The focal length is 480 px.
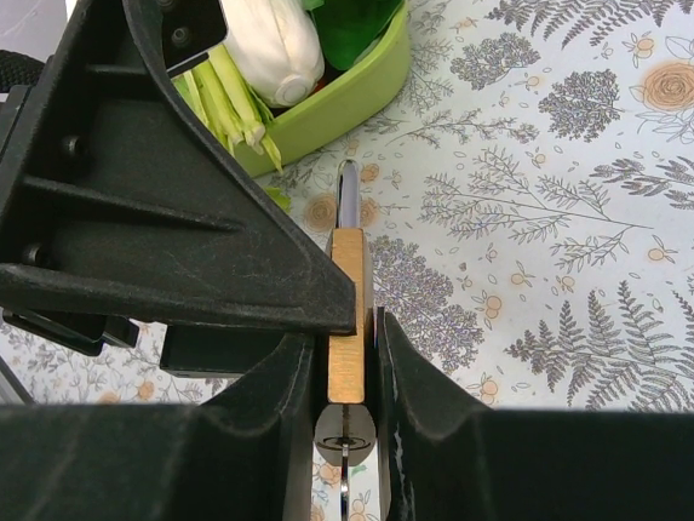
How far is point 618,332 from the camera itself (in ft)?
0.984

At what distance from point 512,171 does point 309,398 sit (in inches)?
12.25

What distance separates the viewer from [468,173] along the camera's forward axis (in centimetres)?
38.4

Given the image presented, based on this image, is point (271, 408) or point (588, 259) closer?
point (271, 408)

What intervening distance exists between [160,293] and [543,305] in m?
0.283

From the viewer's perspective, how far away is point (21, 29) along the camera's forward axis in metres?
0.563

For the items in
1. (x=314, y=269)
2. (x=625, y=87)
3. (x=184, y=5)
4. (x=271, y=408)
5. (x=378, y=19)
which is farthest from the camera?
(x=378, y=19)

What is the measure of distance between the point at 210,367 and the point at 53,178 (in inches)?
3.75

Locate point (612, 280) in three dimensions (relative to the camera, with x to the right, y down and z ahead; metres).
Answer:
(0.176, 0.013, 0.311)

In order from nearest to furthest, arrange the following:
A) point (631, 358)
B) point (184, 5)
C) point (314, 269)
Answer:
point (314, 269), point (184, 5), point (631, 358)

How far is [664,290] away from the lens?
0.296 meters

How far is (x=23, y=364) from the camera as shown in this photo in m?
0.575

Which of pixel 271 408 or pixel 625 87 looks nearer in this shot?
pixel 271 408

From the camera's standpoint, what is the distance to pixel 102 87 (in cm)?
12.7

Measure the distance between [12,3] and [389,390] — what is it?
2.226 feet

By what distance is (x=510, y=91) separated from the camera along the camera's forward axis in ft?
1.282

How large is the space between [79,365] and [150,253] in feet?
1.631

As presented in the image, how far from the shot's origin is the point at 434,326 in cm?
35.7

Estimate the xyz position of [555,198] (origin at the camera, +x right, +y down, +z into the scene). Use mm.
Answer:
(153, -46, 346)

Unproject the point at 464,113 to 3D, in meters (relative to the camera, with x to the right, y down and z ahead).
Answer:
(0.100, -0.125, 0.404)

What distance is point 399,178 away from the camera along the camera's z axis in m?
0.413

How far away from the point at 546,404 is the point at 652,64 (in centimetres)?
25.9

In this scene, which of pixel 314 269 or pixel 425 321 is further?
pixel 425 321
